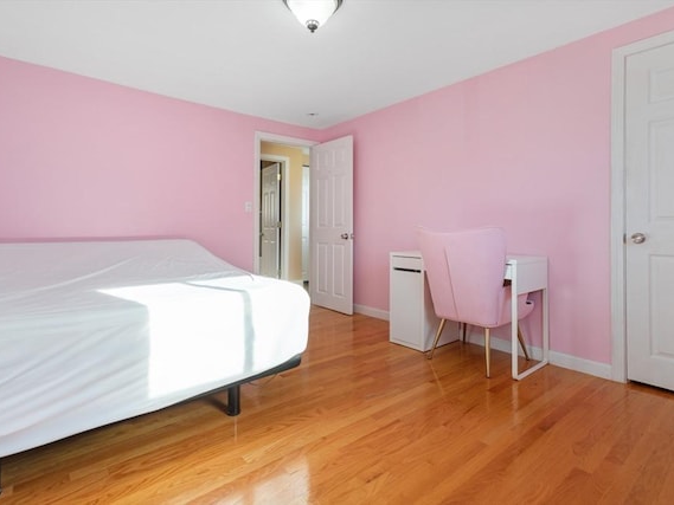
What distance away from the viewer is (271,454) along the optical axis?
1.50m

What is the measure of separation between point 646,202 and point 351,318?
265 centimetres

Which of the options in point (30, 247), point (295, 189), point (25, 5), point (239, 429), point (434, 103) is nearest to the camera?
point (239, 429)

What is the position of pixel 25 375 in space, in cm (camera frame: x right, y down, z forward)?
(-100, 39, 117)

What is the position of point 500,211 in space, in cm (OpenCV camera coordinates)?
(130, -33, 279)

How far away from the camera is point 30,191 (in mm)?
2795

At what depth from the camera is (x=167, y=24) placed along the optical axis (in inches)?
88.1

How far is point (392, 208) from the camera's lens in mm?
3685

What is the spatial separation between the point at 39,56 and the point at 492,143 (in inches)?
137

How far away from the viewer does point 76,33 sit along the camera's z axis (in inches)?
92.9

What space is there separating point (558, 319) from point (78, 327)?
109 inches

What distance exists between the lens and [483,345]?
9.50 feet

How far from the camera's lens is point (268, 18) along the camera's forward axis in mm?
2169

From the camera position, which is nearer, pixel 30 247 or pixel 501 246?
pixel 501 246

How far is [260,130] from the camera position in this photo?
3970 mm

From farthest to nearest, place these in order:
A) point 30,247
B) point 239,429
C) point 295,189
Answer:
point 295,189, point 30,247, point 239,429

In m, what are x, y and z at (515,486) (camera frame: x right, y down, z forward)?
(0.65, 0.86, 1.28)

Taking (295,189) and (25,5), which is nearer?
(25,5)

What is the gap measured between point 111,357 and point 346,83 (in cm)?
272

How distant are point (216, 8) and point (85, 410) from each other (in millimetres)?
2134

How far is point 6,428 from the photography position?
1151 mm

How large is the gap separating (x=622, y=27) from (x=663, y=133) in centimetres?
73
